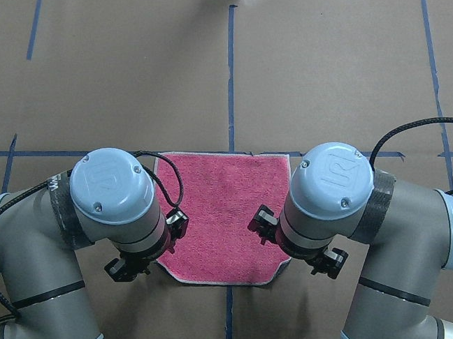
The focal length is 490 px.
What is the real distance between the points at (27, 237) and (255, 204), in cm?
44.1
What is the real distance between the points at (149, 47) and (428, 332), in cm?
76.5
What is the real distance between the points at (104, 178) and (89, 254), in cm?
37.9
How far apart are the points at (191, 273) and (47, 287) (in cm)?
34.5
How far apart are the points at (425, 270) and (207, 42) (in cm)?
69.1
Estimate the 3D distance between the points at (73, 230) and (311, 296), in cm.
43.7
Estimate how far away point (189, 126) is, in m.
0.921
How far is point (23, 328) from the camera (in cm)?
49.0
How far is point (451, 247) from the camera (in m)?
0.485
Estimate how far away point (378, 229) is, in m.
0.493
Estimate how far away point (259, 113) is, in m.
0.931
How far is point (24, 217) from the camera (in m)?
0.489
